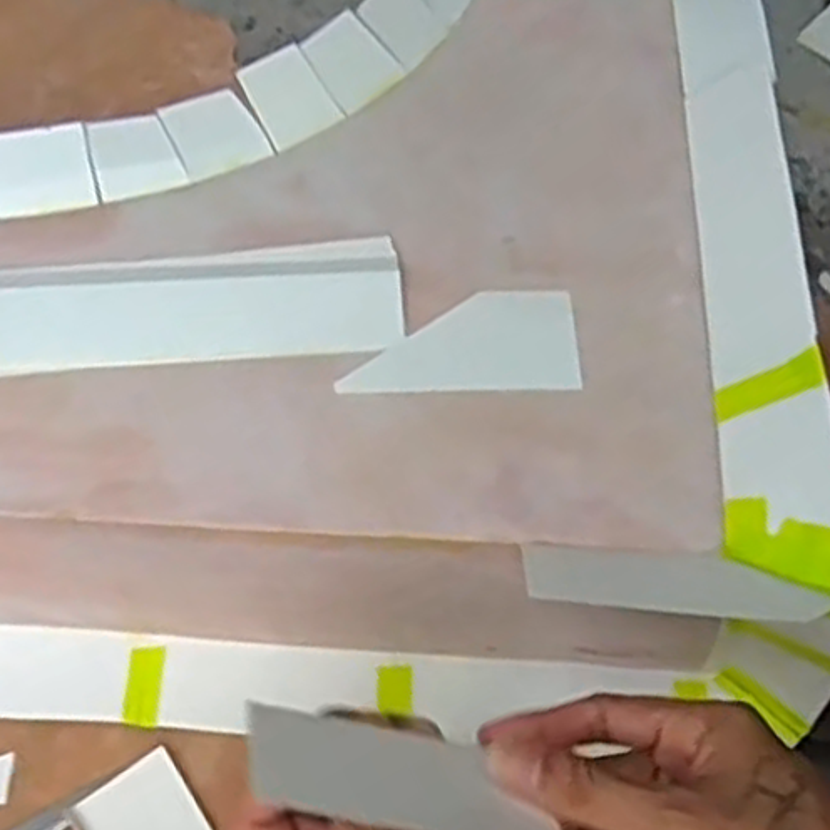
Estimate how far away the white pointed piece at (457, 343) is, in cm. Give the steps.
Edges: (335, 383), (582, 377)
Actual size ≈ 11.7 cm
Size in the image = √((582 − 335)² + (383 − 377)²) = 247 px
Focal length ≈ 1100 px
Depth = focal length × actual size ÷ size in the image = 1100 × 11.7 ÷ 247 = 52.1 cm
